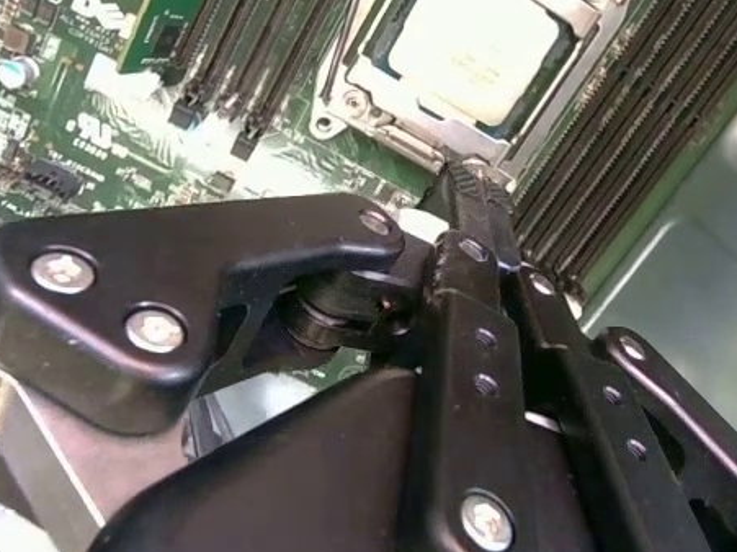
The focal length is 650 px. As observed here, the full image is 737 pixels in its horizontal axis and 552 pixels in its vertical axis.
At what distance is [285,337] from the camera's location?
0.356 ft

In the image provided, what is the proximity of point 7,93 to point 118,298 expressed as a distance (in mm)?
180

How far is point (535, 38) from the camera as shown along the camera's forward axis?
0.19 metres

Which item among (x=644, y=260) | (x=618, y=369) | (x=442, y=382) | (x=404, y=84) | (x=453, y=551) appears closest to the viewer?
(x=453, y=551)

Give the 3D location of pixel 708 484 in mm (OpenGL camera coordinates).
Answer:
(53, -32, -98)

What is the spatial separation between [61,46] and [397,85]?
0.350 feet

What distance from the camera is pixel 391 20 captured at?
0.20 metres

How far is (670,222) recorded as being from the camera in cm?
22.0

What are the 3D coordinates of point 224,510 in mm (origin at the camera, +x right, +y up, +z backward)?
(-13, -21, -60)

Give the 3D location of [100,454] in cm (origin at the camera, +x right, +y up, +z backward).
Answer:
(-2.7, -1.8, -6.8)

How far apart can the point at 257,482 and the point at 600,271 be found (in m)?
0.20

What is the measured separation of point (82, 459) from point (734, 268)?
0.18 metres

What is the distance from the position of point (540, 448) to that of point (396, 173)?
0.490ft

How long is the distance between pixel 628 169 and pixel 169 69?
0.15m

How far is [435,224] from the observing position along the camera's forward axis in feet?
0.44

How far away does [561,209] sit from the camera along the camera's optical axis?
0.23m

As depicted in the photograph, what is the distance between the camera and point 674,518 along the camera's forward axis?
7.4 centimetres

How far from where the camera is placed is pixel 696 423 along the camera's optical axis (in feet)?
0.34

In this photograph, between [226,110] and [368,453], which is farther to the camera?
[226,110]

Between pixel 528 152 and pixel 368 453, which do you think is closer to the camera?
pixel 368 453

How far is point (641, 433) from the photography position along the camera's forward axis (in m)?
0.09

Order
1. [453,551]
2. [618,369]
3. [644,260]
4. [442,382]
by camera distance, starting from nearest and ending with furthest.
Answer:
[453,551] < [442,382] < [618,369] < [644,260]
